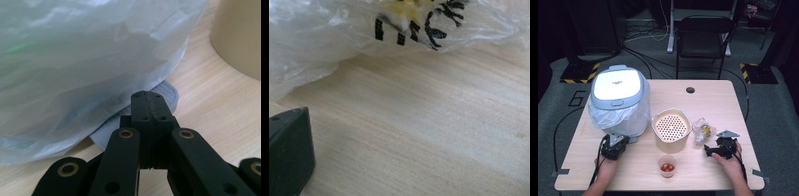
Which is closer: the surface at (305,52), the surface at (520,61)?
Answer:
surface at (305,52)
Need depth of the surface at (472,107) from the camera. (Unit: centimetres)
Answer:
10.6
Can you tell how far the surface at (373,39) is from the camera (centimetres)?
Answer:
8.8
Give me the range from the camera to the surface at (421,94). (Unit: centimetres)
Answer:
11.0
